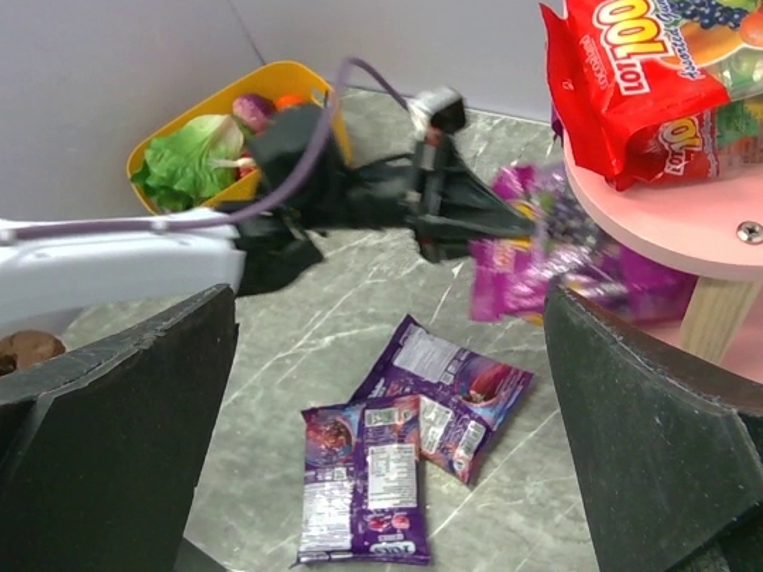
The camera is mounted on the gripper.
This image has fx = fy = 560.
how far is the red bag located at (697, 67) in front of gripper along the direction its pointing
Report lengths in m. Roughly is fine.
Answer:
Still 0.16 m.
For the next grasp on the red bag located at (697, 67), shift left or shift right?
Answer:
Right!
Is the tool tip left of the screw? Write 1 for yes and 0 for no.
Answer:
1
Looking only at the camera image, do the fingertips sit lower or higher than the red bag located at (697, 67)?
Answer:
In the camera image, the fingertips appear lower than the red bag located at (697, 67).
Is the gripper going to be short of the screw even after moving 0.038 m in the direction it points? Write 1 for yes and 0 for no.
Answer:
1
